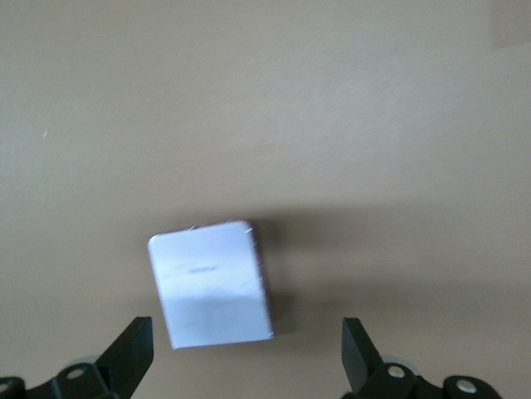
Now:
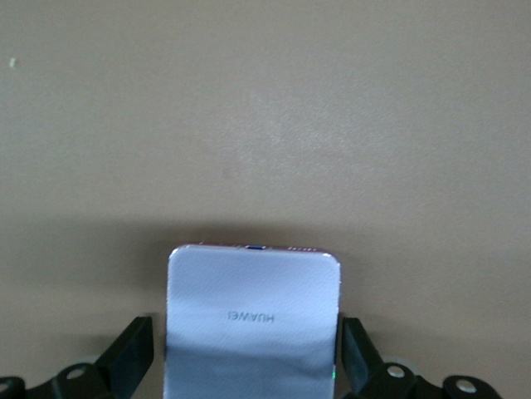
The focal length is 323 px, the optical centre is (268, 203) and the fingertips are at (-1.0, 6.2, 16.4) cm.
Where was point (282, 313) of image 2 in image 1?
[220, 264]
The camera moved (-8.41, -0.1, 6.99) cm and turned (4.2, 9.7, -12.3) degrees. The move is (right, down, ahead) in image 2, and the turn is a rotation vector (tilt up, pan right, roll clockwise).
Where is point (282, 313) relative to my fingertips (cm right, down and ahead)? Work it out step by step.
Match in image 1: (220, 264)
Lens distortion: small
Corrected for the turn = (220, 264) rotated by (-4.2, -9.7, 12.3) degrees = (146, 274)
Disparity in x = 146 - 282 = -136 px
Pixels from centre = 146 - 268 = -122 px
Depth = (focal length * move right - pixels from centre * move ahead) / disparity = (323 * (-8.41) - (-122) * 6.99) / (-136) = (-2716.43 - (-852.78)) / (-136) = -1863.65 / (-136) = 13.7 cm
Right of the camera = (x - centre x) * depth / focal length = (282 - 268) * 13.7 / 323 = 0.6 cm
Down from the camera = (y - centre y) * depth / focal length = (313 - 203) * 13.7 / 323 = 4.7 cm
Offset = (right, down, depth) - fingertips = (0.6, 4.7, 13.7) - (-1.0, 6.2, 16.4) = (1.6, -1.5, -2.7) cm
If I closed now, would that point be between the fingertips? maybe
